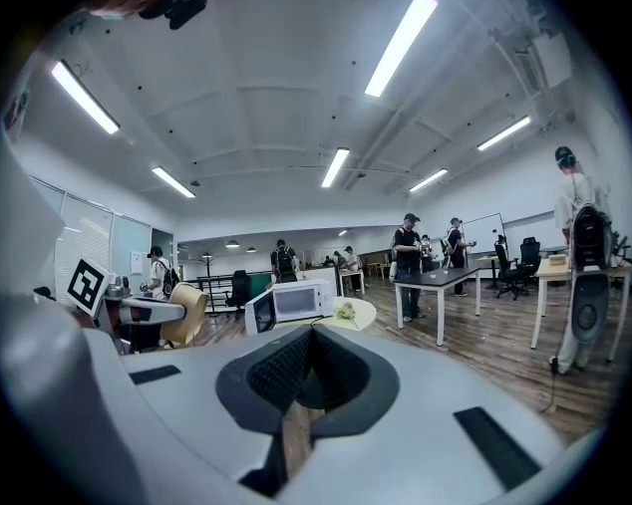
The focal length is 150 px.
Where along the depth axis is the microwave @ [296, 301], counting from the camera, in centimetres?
Around 116.5 centimetres
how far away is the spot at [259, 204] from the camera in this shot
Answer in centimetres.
Around 415.4 centimetres
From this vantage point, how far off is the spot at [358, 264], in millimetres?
Around 5293 millimetres
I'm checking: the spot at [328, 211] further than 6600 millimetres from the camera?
No
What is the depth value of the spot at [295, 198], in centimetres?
Around 437.6 centimetres
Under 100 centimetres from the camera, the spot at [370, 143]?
No
